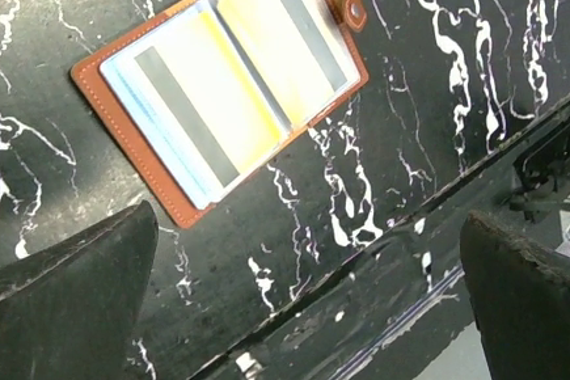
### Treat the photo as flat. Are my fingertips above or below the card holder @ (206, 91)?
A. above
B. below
B. below

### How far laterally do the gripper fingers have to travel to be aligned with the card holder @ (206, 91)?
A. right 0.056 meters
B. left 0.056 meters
B. left 0.056 meters

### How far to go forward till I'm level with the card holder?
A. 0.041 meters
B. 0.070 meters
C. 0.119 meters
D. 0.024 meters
C. 0.119 meters

